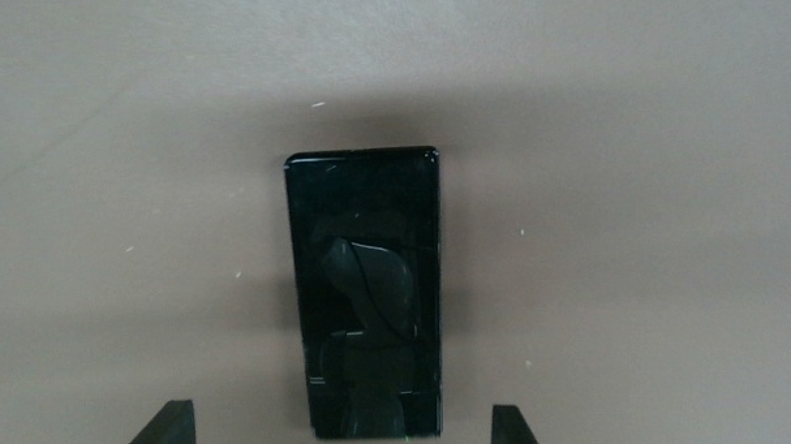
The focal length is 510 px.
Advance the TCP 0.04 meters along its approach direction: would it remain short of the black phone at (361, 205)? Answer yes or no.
Yes
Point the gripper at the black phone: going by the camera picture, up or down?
The answer is up.
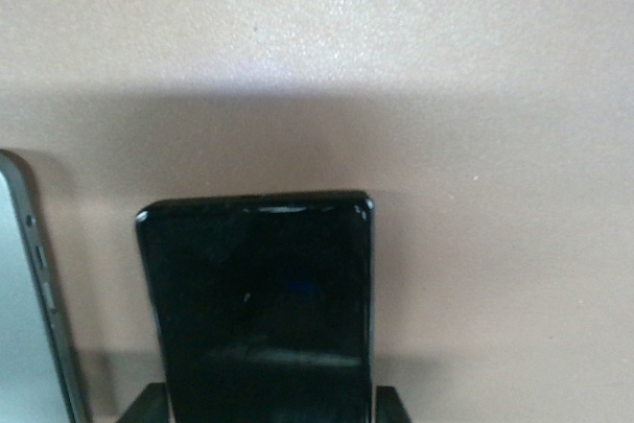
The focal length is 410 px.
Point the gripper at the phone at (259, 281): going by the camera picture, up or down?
The answer is up.
